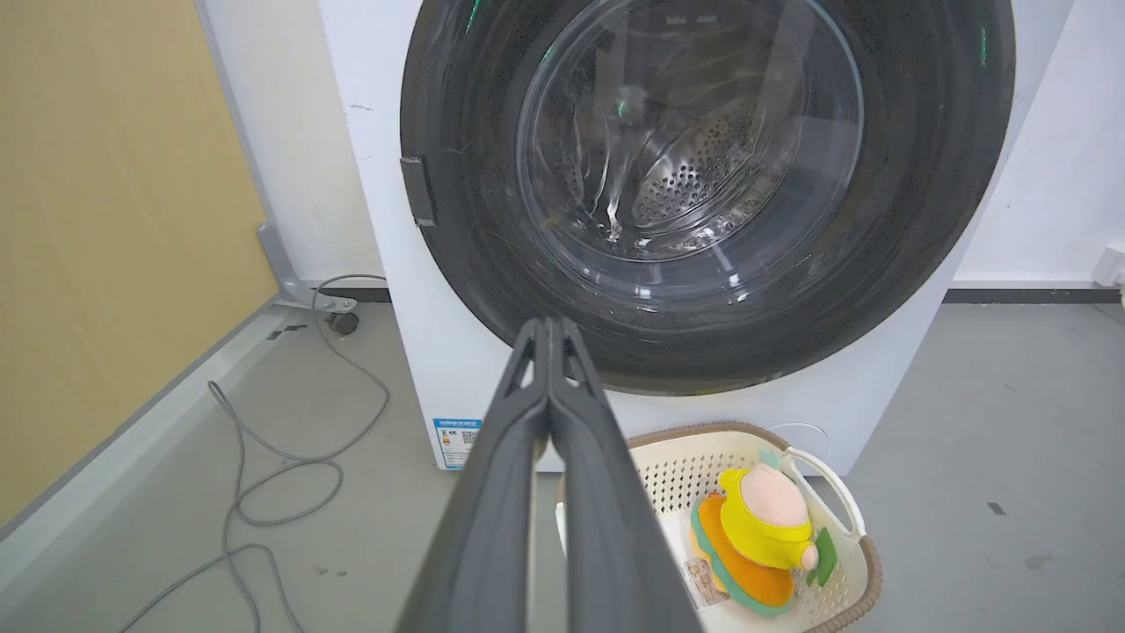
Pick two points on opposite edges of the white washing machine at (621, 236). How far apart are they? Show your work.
Real size ~ 54.8 cm
Endpoints: (376, 236), (967, 236)
Size in the image = 967 - 376 = 591 px
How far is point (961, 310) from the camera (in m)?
0.992
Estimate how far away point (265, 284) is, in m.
1.008
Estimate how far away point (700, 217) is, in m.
0.473
